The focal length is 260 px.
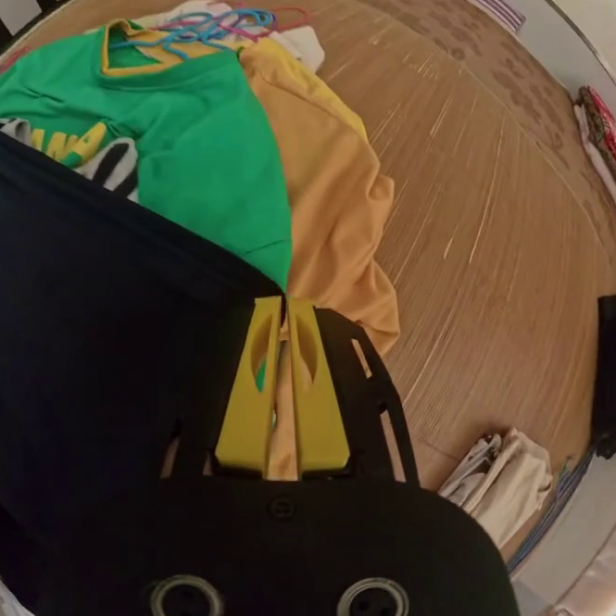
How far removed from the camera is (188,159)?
0.162 m

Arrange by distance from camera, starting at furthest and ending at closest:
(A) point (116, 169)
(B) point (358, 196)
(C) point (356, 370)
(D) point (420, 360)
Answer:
(D) point (420, 360), (B) point (358, 196), (A) point (116, 169), (C) point (356, 370)

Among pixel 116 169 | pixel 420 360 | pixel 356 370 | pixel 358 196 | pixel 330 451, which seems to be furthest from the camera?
pixel 420 360

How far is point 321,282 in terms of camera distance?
0.707 feet

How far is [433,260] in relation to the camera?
30.5cm

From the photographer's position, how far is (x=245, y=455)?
58 mm

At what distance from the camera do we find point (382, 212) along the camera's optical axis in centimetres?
21.7

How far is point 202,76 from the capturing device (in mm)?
169

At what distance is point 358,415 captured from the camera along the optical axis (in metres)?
0.070

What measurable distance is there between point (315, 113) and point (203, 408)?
0.266m

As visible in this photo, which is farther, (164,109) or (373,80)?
(373,80)

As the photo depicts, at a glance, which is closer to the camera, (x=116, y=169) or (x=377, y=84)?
(x=116, y=169)

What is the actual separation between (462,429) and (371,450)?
0.343 m

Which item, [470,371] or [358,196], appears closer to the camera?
[358,196]

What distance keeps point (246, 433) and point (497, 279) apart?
0.409 m

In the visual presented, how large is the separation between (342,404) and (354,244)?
0.167 m

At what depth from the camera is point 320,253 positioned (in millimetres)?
210

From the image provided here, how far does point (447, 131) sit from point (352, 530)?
1.611 feet

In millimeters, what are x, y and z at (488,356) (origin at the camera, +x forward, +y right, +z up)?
(320, 259, -68)

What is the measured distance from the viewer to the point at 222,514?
41 mm

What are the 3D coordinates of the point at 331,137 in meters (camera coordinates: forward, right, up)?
(0.208, 0.025, 0.155)

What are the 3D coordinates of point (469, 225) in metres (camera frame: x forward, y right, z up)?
(0.323, 0.232, 0.115)

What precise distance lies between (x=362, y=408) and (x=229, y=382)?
4.1 centimetres
